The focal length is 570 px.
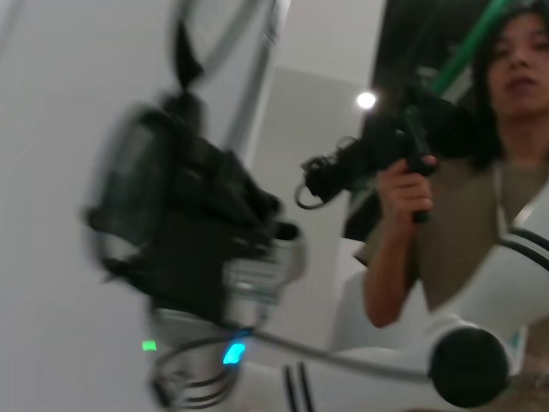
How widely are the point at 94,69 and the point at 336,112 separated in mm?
1473

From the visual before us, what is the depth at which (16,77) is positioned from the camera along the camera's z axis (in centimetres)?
80.9

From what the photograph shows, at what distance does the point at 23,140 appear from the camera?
756 mm

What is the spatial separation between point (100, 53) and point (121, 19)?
0.068 m

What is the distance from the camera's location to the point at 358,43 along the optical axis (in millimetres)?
2304

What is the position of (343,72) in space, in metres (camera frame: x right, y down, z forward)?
(0.273, -0.530, 2.254)

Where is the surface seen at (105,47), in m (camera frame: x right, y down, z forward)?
(-0.242, -0.227, 0.819)

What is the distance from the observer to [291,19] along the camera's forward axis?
2.356 meters

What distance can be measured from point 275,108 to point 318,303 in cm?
94.3

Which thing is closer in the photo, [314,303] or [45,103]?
[45,103]

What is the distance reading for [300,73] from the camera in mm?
2252

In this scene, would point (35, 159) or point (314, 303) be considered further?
point (314, 303)

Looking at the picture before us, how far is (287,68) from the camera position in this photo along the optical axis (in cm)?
225.9

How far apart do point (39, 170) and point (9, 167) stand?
39 mm

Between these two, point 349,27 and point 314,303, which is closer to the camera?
point 314,303

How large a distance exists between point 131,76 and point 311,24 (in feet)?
5.513

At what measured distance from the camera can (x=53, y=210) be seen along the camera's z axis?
28.36 inches

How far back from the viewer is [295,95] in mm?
2211

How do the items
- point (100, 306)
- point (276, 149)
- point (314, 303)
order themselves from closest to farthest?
1. point (100, 306)
2. point (314, 303)
3. point (276, 149)

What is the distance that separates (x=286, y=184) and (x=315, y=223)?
1.471 ft

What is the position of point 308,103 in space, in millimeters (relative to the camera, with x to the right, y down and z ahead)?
(131, -396, 2196)

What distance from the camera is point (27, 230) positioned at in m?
0.710

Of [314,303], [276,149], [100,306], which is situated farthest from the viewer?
[276,149]
